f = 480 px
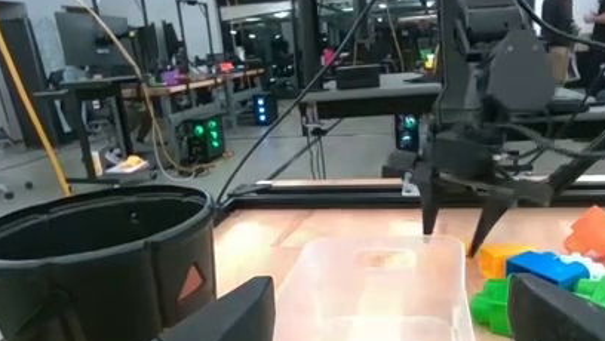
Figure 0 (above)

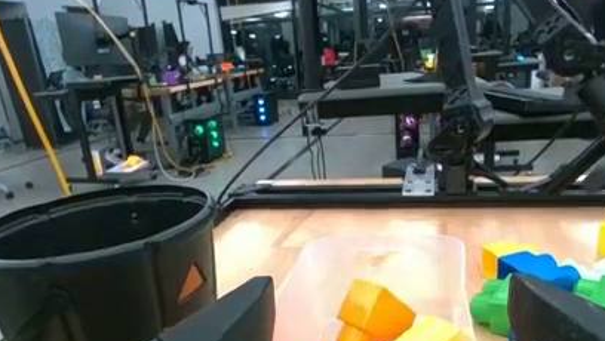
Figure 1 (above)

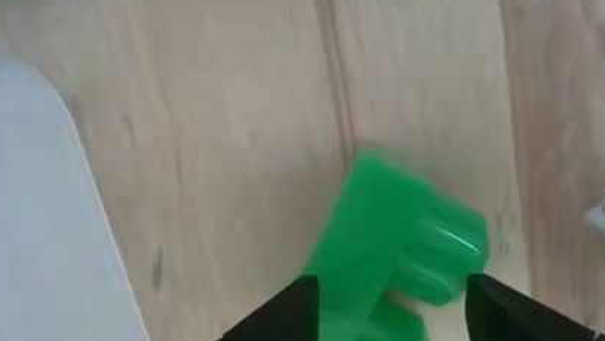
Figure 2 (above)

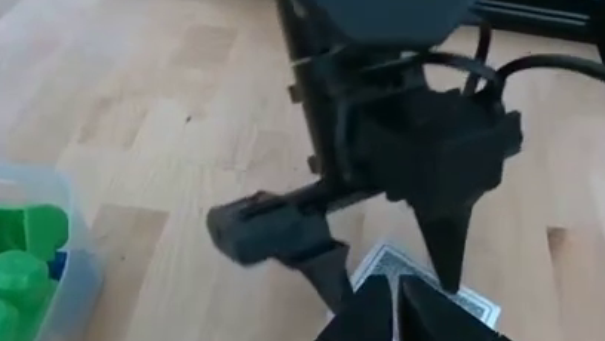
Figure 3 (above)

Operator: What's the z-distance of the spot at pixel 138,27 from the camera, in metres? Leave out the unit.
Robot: 0.48
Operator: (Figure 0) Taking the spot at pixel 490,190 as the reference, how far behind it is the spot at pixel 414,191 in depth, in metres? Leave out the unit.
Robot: 0.27
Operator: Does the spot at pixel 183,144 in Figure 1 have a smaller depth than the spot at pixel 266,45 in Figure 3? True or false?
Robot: false
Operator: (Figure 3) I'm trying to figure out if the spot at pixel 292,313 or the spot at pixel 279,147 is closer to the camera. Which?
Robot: spot at pixel 292,313
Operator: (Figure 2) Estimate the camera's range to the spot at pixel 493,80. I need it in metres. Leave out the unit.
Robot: 0.13
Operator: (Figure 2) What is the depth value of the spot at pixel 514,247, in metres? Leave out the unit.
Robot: 0.14
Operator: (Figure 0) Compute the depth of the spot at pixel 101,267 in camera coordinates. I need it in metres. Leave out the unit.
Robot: 0.31
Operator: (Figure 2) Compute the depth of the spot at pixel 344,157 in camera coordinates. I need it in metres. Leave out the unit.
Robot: 0.14
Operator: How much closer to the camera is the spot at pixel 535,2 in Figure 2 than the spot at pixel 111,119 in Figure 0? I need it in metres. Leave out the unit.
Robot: 4.07
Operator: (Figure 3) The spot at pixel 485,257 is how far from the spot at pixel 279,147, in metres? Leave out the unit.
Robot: 0.18
